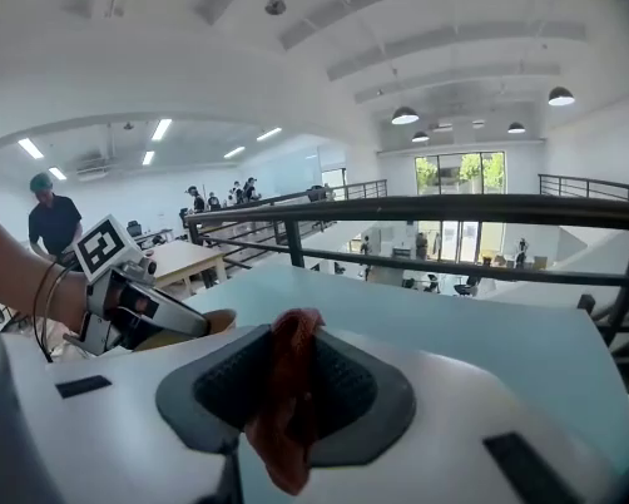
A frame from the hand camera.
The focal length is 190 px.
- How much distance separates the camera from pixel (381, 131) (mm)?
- 5868 millimetres
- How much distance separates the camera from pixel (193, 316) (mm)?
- 188 millimetres
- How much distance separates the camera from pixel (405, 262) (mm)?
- 665 millimetres
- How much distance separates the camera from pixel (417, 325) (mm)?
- 430 millimetres
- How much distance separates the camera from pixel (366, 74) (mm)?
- 3198 millimetres
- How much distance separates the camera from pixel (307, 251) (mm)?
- 916 millimetres
